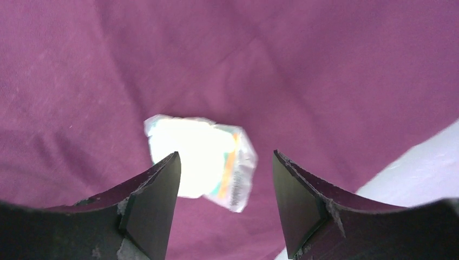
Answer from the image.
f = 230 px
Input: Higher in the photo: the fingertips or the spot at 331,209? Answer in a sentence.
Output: In the photo, the fingertips appear higher than the spot at 331,209.
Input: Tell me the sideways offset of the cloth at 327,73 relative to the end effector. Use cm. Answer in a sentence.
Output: For the fingers to line up with the cloth at 327,73, the hand should shift 10 centimeters to the right.
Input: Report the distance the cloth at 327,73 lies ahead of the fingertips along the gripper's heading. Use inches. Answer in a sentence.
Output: Along the tool axis, the cloth at 327,73 sits beyond the tool tip by 4 inches.
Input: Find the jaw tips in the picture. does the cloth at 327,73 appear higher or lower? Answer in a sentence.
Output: In the picture, the cloth at 327,73 appears higher than the jaw tips.
